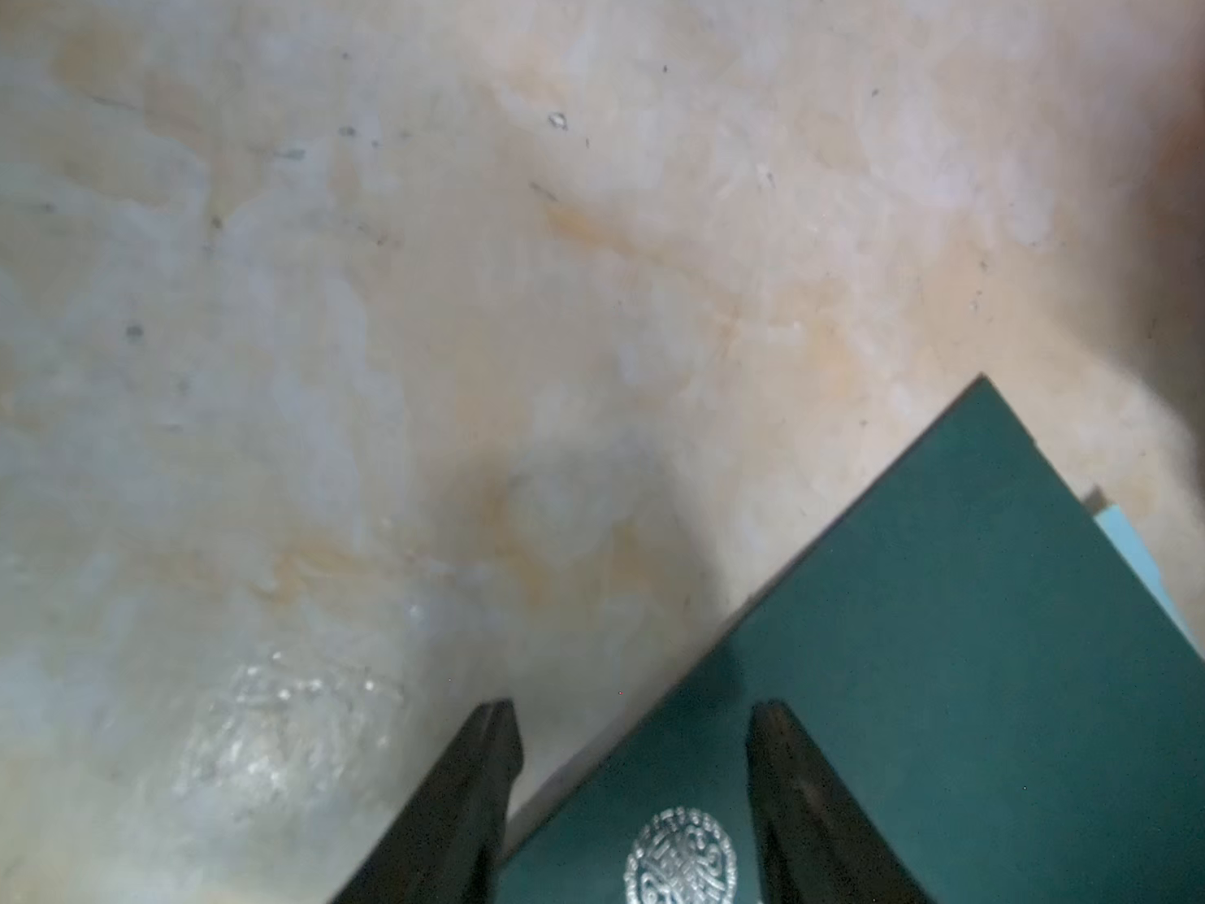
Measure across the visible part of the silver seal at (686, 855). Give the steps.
True span ≈ 2.0 cm
Edges: (627, 855), (736, 855)
Span in the image = 736 - 627 = 109 px
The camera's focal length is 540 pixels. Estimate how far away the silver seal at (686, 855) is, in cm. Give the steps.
Distance from the camera = focal length · true span / span in the image = 540 · 2.0 / 109 = 9.9 cm
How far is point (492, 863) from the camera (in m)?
0.06
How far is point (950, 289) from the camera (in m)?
0.12
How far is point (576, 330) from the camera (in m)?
0.10
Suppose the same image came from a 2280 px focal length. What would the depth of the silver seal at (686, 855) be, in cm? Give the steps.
Distance from the camera = focal length · true span / span in the image = 2280 · 2.0 / 109 = 41.8 cm
